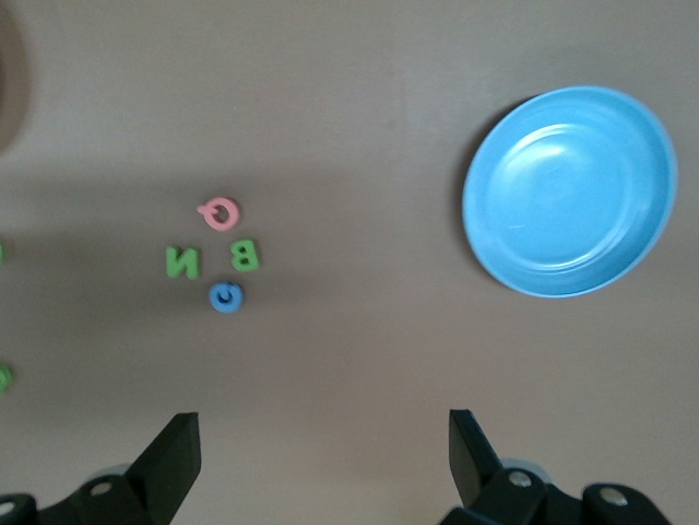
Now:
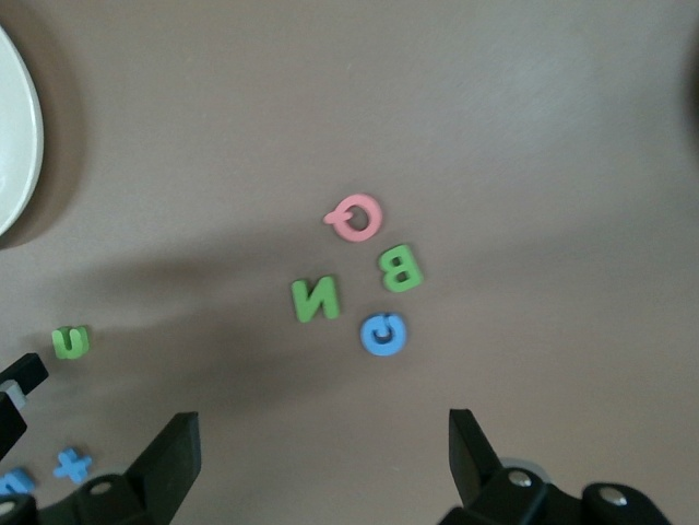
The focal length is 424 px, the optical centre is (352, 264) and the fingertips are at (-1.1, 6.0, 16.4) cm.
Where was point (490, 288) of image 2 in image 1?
[306, 283]
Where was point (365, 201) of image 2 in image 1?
[228, 204]
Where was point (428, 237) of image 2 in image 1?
[268, 239]
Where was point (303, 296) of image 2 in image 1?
[173, 258]
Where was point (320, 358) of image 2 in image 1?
[178, 304]
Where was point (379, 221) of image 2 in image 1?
[236, 220]
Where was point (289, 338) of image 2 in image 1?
[158, 286]
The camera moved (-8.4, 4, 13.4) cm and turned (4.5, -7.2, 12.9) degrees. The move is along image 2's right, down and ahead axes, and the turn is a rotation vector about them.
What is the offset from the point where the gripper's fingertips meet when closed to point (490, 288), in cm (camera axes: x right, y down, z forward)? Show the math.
Same point in image 1: (306, 283)
Lens distortion: small
Without the rotation = (306, 283) rotated by (-4.5, 7.2, -12.9) degrees = (368, 320)
Shift in x = 368 - 490 = -122 px
Pixels from centre = 368 - 352 = 16 px
Depth = (focal length * move right - pixels from centre * move ahead) / shift = (424 * (-8.4) - 16 * 13.4) / (-122) = (-3561.6 - 214.4) / (-122) = -3776 / (-122) = 31.0 cm
Right of the camera ≈ 10.2 cm
Down from the camera ≈ 1.8 cm
Offset = (right, down, depth) - fingertips = (10.2, 1.8, 31.0) - (-1.1, 6.0, 16.4) = (11.3, -4.2, 14.6) cm
Would closing now pinch that exact spot? no
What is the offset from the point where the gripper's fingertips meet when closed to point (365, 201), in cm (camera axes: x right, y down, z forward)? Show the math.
Same point in image 1: (228, 204)
Lens distortion: small
Without the rotation = (228, 204) rotated by (-4.5, 7.2, -12.9) degrees = (278, 261)
Shift in x = 278 - 365 = -87 px
Pixels from centre = 278 - 352 = -74 px
Depth = (focal length * move right - pixels from centre * move ahead) / shift = (424 * (-8.4) - (-74) * 13.4) / (-87) = (-3561.6 - (-991.6)) / (-87) = -2570 / (-87) = 29.5 cm
Right of the camera = (x - centre x) * depth / focal length = (365 - 352) * 29.5 / 424 = 0.9 cm
Down from the camera = (y - centre y) * depth / focal length = (201 - 264) * 29.5 / 424 = -4.4 cm
Offset = (right, down, depth) - fingertips = (0.9, -4.4, 29.5) - (-1.1, 6.0, 16.4) = (2.0, -10.4, 13.1) cm
Would closing now pinch that exact spot? no
